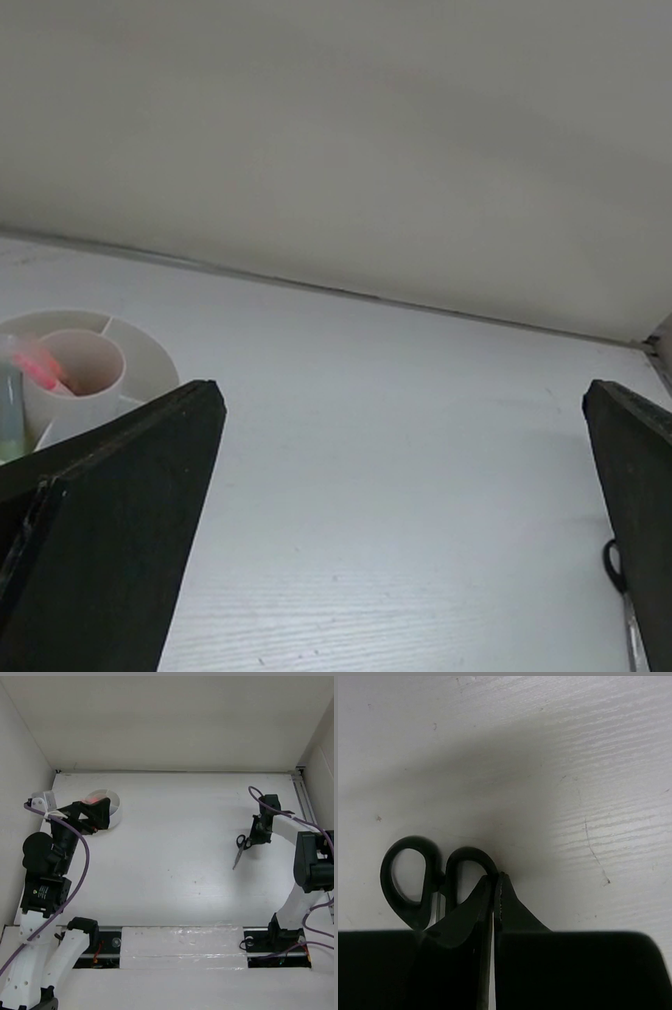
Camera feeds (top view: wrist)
Along the gripper's pointing direction, how far is the fingertip plane from the pale green bar @ column 7, row 410? Tell me briefly. -> Approx. 12.6 cm.
What direction, left or right, puts the gripper in line with the pale green bar @ column 7, row 410? Tell me briefly. -> Left, I think.
Relative to where the hand is now, is the pink pen @ column 34, row 367 left or right? Tell me briefly. -> Left, that's it.
how far do I still have to push forward to be even with the pink pen @ column 34, row 367
Tell me briefly. -> The pink pen @ column 34, row 367: 14.3 cm.
